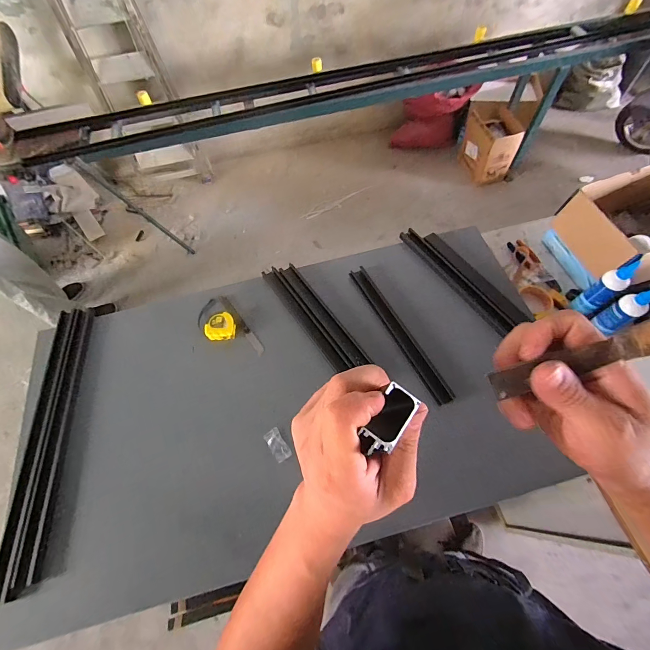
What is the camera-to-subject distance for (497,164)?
5.603 feet

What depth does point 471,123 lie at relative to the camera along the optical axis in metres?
1.665

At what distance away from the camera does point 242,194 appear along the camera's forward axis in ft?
6.123

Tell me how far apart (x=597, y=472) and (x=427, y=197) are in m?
1.850

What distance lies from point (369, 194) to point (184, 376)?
1.478 metres

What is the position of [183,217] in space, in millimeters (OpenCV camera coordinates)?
(-755, -573, 1771)

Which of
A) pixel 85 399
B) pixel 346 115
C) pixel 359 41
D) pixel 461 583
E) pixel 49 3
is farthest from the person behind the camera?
pixel 346 115

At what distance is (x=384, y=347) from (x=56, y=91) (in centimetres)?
183.7

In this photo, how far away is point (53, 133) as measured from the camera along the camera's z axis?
1.223 meters

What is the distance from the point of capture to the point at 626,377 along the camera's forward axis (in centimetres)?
19.3

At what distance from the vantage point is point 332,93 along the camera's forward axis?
150.3cm

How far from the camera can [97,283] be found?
1564mm

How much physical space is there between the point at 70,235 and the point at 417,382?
73.92 inches

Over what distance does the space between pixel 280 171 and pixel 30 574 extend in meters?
1.895

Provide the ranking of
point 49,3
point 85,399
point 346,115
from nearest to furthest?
point 85,399
point 49,3
point 346,115

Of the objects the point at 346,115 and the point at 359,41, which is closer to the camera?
the point at 359,41

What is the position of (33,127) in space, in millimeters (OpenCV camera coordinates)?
(-1067, -724, 1213)

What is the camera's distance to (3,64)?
110.6 cm

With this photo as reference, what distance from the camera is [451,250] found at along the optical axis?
82.7cm

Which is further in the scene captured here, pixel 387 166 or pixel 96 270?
pixel 387 166

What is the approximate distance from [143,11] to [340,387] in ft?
6.084

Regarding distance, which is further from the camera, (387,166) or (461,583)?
(387,166)

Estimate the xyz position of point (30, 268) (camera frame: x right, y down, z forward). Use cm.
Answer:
(-105.5, -20.2, 118.9)
